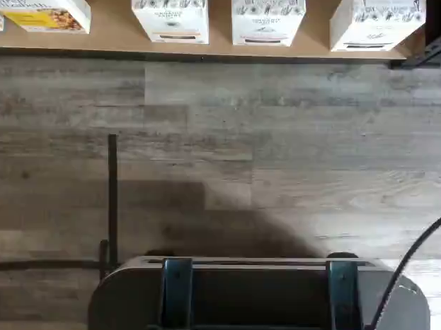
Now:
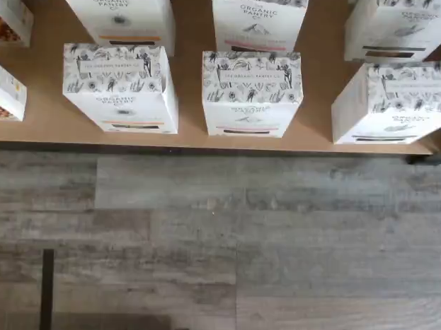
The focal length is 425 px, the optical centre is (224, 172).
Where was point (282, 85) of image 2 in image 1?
[291, 1]
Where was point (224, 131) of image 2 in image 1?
[245, 40]
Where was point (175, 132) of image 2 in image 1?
[207, 42]
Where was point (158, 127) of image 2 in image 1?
[194, 38]
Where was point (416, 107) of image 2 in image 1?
[387, 18]
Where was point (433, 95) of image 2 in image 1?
[399, 9]
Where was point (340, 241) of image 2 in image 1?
[332, 129]
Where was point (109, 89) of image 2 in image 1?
[164, 5]
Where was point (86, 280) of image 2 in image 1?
[141, 157]
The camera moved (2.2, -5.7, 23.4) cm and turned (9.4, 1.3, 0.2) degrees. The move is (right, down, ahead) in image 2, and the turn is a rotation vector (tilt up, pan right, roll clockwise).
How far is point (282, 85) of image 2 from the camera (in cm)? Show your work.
Match in image 1: (291, 1)
Lens distortion: small
Corrected for the turn = (291, 1) rotated by (-9.4, -1.3, -0.2) degrees = (278, 78)
Shift in y = 78 - 85 = -7 px, too small to triangulate
Depth ≈ 51.1 cm
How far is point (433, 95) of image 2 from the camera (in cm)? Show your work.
Match in image 1: (399, 9)
Lens distortion: small
Corrected for the turn = (399, 9) rotated by (-9.4, -1.3, -0.2) degrees = (380, 85)
Shift in x = 380 - 433 = -53 px
Pixels from centre = 380 - 224 = 156 px
Depth = (focal length · move right - pixels from centre · move ahead) / shift = (425 · 2.2 - 156 · 23.4) / (-53) = (935 - 3650.4) / (-53) = -2715.4 / (-53) = 51.2 cm
